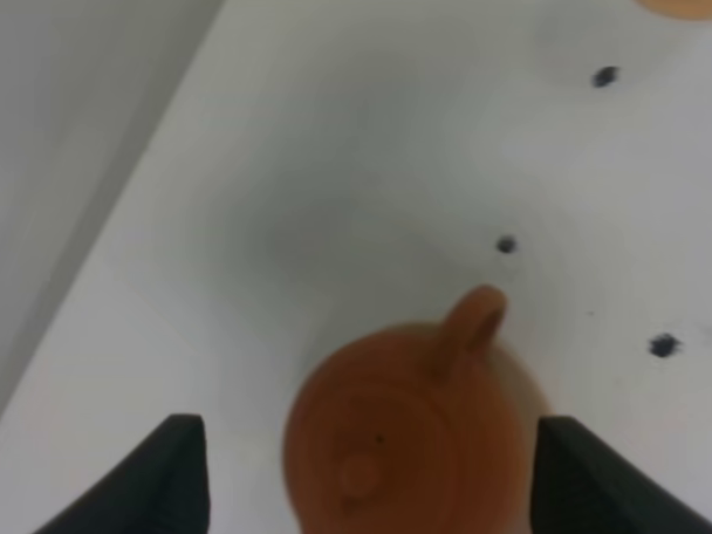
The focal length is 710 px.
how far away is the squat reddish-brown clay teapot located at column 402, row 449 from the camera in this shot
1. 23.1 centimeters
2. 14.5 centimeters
1

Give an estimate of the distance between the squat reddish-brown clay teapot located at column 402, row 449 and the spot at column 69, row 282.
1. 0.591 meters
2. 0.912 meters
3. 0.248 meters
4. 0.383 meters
3

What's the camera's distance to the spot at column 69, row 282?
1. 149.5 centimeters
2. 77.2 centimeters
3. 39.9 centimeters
3

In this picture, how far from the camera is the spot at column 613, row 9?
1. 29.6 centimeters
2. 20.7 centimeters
1

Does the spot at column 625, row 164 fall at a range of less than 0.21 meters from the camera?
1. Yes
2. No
2

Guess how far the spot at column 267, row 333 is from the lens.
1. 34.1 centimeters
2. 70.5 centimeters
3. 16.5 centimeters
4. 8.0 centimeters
1

